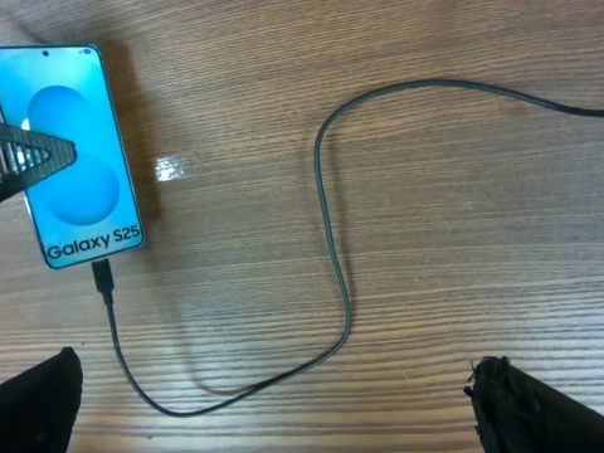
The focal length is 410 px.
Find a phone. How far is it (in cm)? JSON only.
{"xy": [48, 77], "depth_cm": 26.4}
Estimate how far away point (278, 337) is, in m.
0.337
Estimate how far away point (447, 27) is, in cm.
26.3
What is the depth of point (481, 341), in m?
0.310
